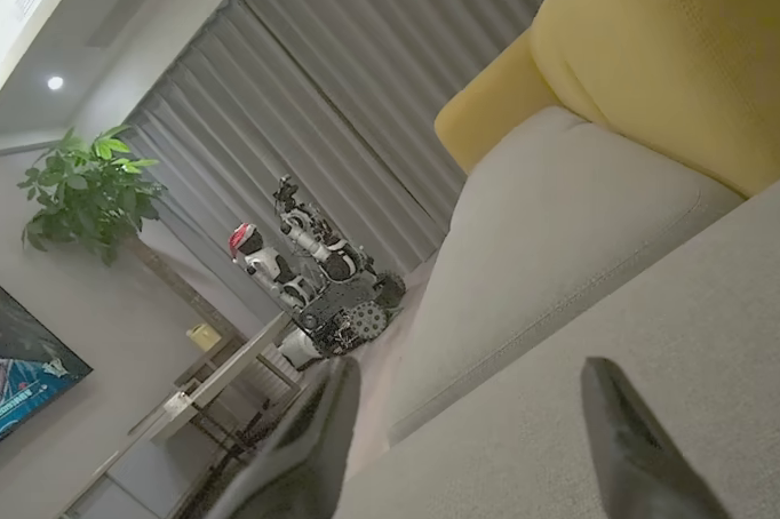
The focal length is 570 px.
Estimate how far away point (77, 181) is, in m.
3.08
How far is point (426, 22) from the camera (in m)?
3.43
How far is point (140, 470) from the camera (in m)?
2.41
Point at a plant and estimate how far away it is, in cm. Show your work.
Position in the image: (94, 192)
Endpoints: (38, 248), (127, 157)
Apparent span = √((127 - 38)² + (248 - 157)²) = 127 px
Actual span ≈ 71.9 cm
Distance = focal length · actual span / apparent span = 570 · 71.9 / 127 = 322.7 cm
